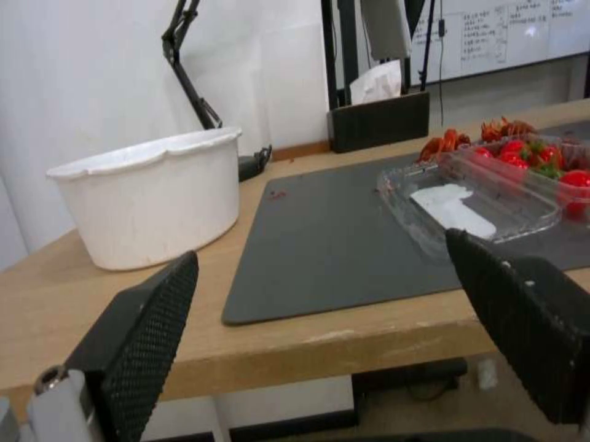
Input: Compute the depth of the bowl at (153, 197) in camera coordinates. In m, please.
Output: 0.305 m.
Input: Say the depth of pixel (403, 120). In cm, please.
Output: 69.9 cm.
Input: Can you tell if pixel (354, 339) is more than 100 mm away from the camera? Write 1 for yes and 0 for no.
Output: 1
